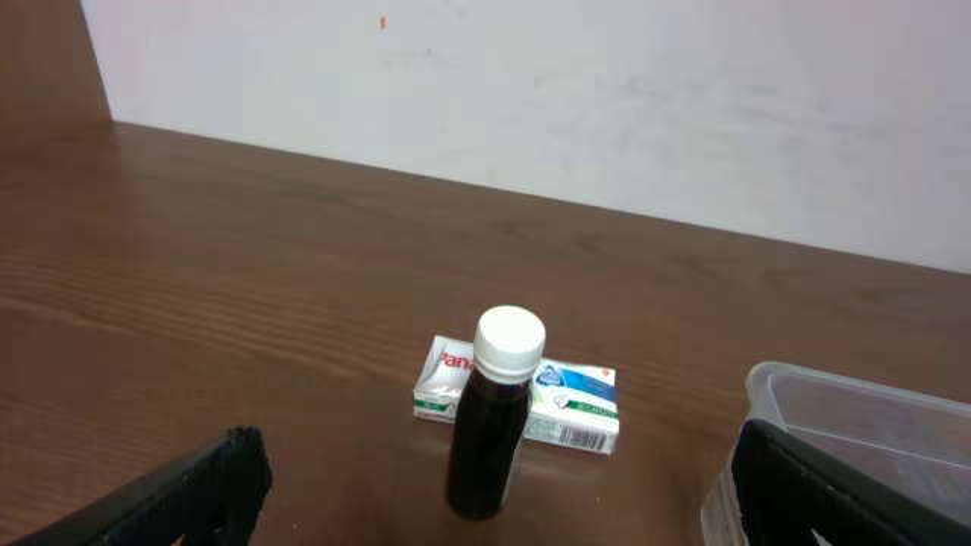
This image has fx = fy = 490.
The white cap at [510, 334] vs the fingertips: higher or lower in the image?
higher

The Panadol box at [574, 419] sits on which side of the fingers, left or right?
right

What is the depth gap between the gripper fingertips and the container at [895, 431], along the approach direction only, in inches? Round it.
5 in

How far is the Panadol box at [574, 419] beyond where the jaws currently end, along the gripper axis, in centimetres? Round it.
15 cm

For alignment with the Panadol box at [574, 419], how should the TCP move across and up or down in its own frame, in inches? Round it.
2 in to the right, 5 in down

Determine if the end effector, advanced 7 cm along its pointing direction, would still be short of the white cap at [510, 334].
yes

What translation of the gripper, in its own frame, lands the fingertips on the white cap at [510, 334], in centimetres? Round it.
1 cm to the right, 4 cm down, 11 cm forward

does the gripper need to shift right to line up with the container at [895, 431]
yes

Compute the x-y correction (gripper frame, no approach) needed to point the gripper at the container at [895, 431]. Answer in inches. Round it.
8 in to the right, 4 in down

